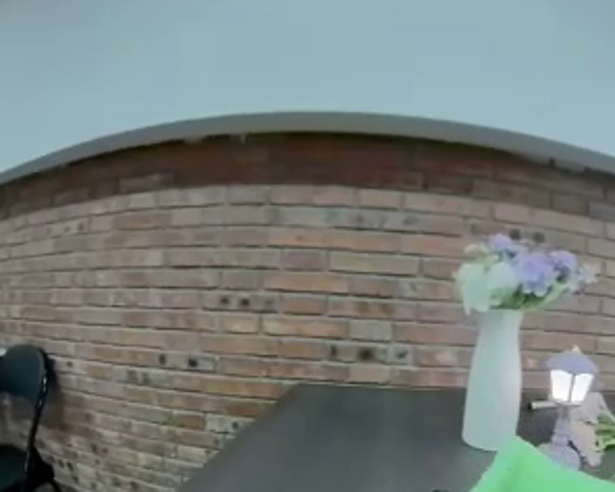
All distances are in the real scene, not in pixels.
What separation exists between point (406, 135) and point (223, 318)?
70.4cm

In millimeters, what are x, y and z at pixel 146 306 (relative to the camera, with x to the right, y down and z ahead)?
(-496, 159, 975)

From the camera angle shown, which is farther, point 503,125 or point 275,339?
point 275,339

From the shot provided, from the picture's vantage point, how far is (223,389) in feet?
2.845

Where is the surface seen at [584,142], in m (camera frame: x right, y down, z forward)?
(0.639, -0.311, 0.594)

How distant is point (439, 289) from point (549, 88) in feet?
1.985

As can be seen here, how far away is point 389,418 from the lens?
0.529 m

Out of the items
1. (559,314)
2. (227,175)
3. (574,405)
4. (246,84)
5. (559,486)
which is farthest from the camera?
(227,175)

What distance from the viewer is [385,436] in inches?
17.64

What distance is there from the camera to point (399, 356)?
29.54 inches

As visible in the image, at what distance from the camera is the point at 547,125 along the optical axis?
2.054 feet

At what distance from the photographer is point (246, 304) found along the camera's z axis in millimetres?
886

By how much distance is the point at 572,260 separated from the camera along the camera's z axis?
0.365m

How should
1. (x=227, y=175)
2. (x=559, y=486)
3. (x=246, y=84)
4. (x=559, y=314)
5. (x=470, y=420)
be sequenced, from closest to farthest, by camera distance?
(x=559, y=486) → (x=470, y=420) → (x=559, y=314) → (x=246, y=84) → (x=227, y=175)

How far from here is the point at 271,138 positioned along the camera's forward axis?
95.0cm

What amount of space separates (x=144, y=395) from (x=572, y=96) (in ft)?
4.874

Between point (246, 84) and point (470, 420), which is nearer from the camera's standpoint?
point (470, 420)

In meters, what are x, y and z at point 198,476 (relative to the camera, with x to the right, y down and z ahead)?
(-0.166, 0.285, 0.357)

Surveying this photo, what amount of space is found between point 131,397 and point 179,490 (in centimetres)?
77.3

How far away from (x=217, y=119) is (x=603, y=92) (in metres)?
1.004

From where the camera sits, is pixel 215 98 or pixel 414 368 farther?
pixel 215 98

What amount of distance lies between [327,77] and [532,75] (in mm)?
506

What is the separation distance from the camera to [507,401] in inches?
14.45
